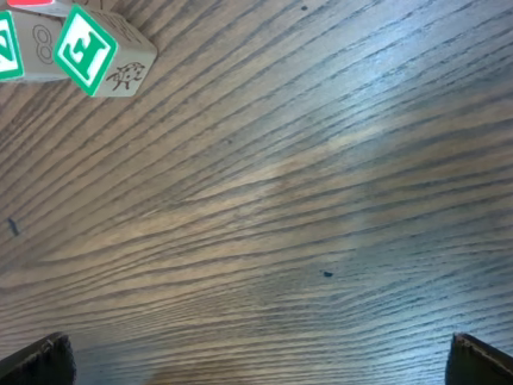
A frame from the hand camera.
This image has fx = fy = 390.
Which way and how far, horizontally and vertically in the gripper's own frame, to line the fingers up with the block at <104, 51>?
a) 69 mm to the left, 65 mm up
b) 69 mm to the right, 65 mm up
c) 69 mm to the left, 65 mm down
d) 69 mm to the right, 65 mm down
a
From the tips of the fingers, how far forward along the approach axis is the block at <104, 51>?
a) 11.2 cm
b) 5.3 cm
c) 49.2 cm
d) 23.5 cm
a
